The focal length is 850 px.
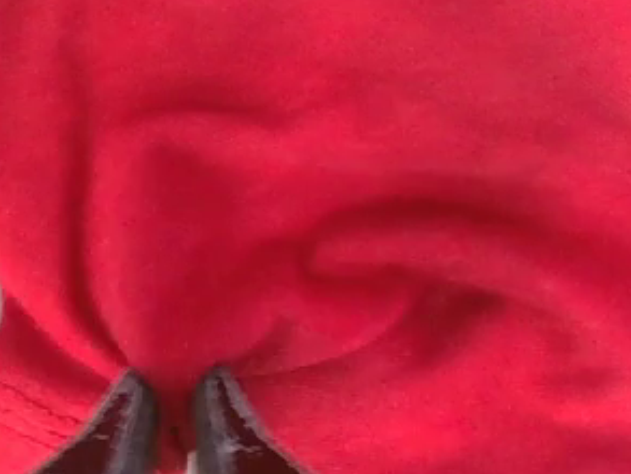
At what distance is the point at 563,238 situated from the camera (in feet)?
0.52

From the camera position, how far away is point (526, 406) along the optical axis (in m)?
0.16

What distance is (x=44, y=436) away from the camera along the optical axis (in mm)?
152

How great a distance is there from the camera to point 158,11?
140mm

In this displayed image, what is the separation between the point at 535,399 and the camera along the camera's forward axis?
162 millimetres

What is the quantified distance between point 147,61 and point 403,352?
0.07m

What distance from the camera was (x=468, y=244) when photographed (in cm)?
15.3

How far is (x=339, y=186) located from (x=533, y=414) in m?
0.06

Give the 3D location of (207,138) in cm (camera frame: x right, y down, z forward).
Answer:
(-1.9, -1.7, 14.5)

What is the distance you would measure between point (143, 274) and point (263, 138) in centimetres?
3.1

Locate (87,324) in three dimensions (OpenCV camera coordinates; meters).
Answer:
(-0.041, 0.016, 0.148)

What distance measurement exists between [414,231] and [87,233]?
58 mm

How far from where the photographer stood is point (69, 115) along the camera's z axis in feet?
0.47

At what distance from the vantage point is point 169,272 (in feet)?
0.48

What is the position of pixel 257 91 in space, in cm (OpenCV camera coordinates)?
(-1.0, -2.5, 14.5)

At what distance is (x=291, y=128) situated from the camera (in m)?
0.15

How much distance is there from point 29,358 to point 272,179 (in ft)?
0.18

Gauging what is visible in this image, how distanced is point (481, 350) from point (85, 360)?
0.07 m
